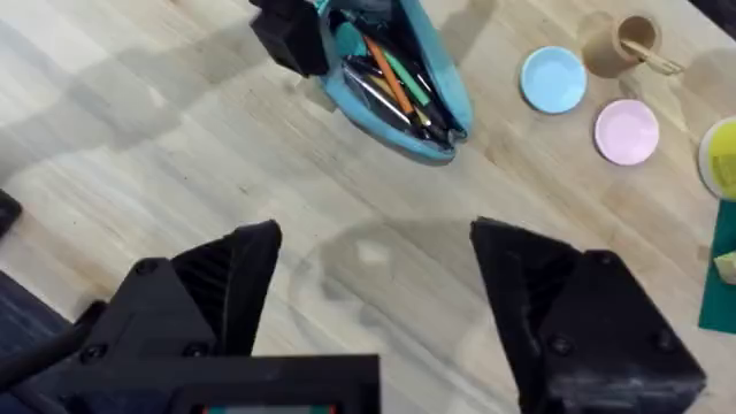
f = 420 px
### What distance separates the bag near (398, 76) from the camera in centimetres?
46.7 cm from the camera.

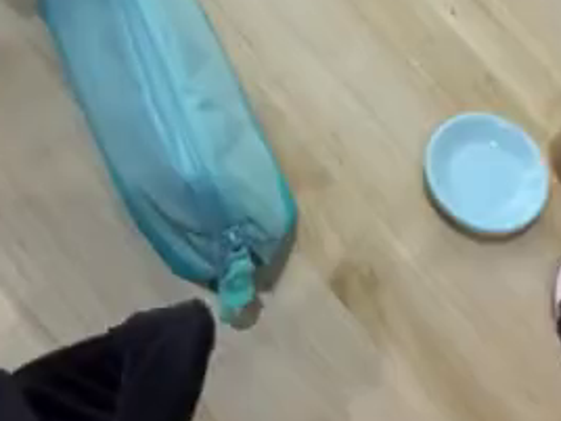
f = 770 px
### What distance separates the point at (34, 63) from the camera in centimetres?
46.6 cm from the camera.

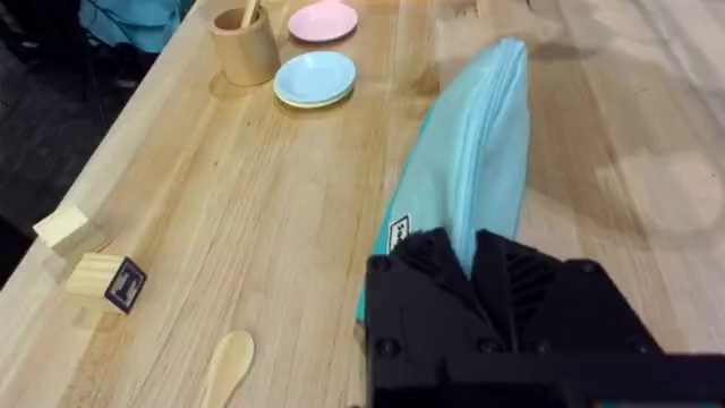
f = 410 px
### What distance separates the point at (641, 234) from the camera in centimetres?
28.3 cm from the camera.

